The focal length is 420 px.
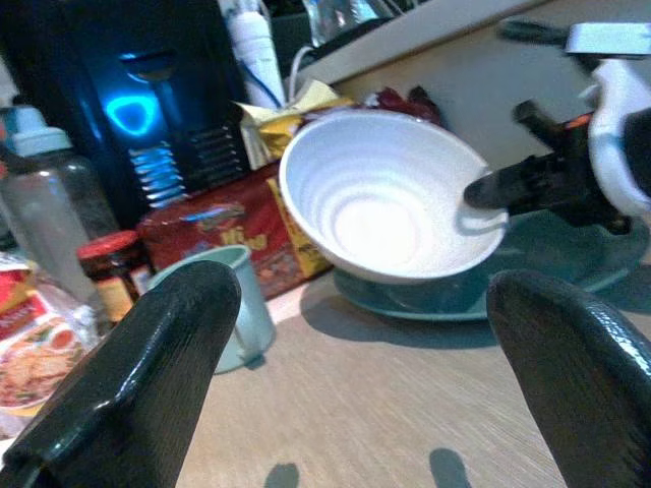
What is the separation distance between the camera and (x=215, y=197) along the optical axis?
15.78 inches

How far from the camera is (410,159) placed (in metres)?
0.351

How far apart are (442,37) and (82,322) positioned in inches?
16.57

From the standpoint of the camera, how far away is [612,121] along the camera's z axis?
21.2cm

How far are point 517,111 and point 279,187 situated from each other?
0.232m

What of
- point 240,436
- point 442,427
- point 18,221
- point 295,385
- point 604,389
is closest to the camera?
point 604,389

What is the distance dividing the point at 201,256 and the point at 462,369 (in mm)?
233

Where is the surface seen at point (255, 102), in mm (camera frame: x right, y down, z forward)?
(-108, -211, 612)

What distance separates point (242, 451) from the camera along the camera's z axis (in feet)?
0.773

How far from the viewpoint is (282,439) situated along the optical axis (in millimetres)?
235

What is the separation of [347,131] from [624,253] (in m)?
0.212

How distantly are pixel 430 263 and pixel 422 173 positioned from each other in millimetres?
86

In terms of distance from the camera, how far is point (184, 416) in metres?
0.075

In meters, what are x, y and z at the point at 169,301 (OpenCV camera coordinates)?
(-0.028, 0.010, 0.072)

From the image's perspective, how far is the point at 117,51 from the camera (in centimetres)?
50.2

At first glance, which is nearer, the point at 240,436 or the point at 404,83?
the point at 240,436

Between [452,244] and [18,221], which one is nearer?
[452,244]

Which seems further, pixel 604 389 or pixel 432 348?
pixel 432 348

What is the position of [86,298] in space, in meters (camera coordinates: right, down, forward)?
(-0.252, 0.055, 0.430)

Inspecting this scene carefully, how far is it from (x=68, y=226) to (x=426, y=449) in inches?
16.37

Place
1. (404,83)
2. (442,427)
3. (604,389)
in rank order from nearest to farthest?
(604,389), (442,427), (404,83)

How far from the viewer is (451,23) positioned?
390 mm

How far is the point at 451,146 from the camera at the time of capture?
34.0 centimetres
